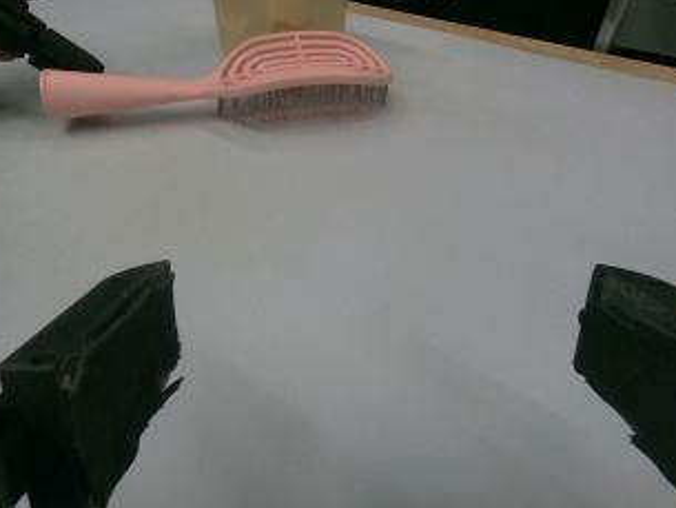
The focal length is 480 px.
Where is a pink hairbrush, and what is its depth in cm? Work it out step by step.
Location: (300, 74)
Edges: (43, 98), (385, 66)
Size in pixels = sqrt((385 - 43)^2 + (98 - 66)^2) = 343 px
Physical size: about 21.4 cm
Depth = focal length * physical size / size in pixels = 480 * 21.4 / 343 = 29.9 cm
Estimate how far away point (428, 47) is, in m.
0.423
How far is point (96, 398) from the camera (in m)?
0.064
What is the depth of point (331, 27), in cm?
36.9
